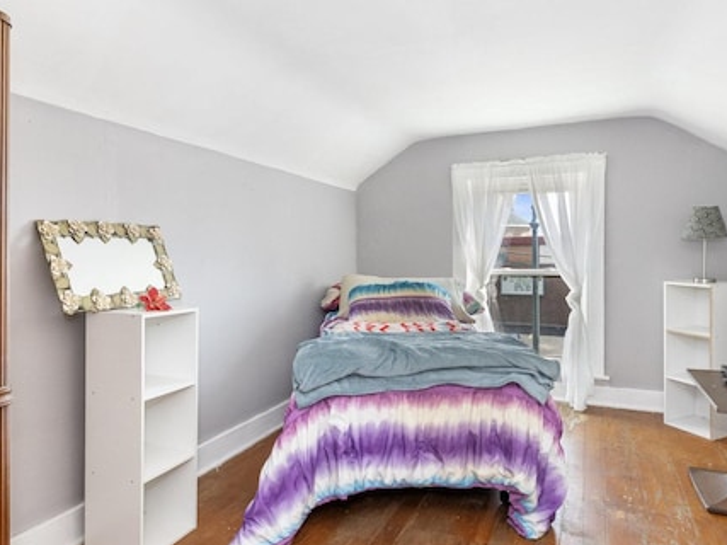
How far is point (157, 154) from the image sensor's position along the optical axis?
8.68 feet

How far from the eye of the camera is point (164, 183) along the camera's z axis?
270 centimetres

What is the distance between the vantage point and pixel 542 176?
14.1 feet

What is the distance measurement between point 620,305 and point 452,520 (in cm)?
256

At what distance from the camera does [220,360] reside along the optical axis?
315cm

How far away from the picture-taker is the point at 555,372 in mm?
2466

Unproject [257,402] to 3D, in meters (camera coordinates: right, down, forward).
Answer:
(-0.72, 0.88, 3.52)

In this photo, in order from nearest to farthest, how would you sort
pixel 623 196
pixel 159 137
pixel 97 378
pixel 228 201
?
pixel 97 378
pixel 159 137
pixel 228 201
pixel 623 196

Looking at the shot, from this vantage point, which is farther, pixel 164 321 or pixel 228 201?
pixel 228 201

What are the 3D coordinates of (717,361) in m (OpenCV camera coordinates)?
(2.45, 0.61, 3.58)

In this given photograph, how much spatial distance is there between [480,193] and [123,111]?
304 cm

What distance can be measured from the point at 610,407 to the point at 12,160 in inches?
169

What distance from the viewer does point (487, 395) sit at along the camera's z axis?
2363mm

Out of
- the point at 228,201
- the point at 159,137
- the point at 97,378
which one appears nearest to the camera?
the point at 97,378

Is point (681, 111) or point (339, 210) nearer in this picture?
point (681, 111)

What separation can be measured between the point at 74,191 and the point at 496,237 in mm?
3334

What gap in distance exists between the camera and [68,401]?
7.33 feet

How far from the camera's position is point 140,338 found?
2.05 m

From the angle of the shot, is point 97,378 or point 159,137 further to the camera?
point 159,137

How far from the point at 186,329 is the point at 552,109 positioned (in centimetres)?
305

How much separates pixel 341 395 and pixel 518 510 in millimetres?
944

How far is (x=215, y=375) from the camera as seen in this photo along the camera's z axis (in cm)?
311

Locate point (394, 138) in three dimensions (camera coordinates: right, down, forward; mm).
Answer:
(268, -1179, 4476)
